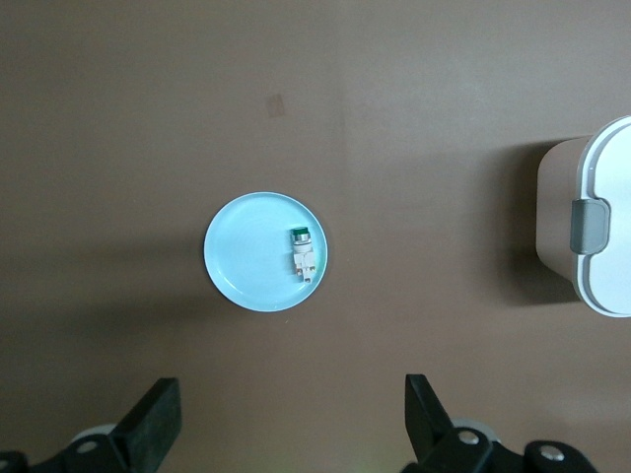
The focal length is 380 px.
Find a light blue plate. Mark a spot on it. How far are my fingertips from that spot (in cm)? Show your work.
Where the fingertips would meet: pixel (294, 384), depth ≈ 16.4 cm
Light blue plate: pixel (248, 250), depth ≈ 58.6 cm
Ahead = object depth − fingertip depth = 58.6 − 16.4 = 42.2 cm
Right of the fingertips ≈ -9.6 cm
Down from the fingertips ≈ -4.7 cm
Distance = √(ahead² + right² + down²) = √(42.2² + (-9.6)² + (-4.7)²) = 43.5 cm
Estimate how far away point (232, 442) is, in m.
0.654
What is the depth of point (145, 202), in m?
0.570
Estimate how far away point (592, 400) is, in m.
0.652
